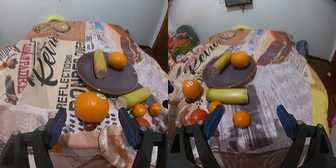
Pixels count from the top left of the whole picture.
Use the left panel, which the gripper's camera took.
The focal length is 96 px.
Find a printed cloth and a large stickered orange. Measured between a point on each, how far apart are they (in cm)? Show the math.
Printed cloth: at (38, 77), depth ≈ 23.1 cm
Large stickered orange: at (92, 107), depth ≈ 15.7 cm
Difference across the image ≈ 15.8 cm
Depth difference = 23.1 - 15.7 = 7.4 cm
Total distance = √(difference across the image² + depth difference²) = √(15.8² + 7.4²) = 17.4 cm
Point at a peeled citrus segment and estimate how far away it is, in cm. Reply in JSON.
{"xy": [114, 149], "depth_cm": 13.3}
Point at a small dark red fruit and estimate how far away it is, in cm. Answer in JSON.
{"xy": [90, 126], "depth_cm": 17.0}
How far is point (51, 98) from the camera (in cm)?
20.9
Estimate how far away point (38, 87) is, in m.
0.216
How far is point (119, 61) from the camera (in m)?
0.284
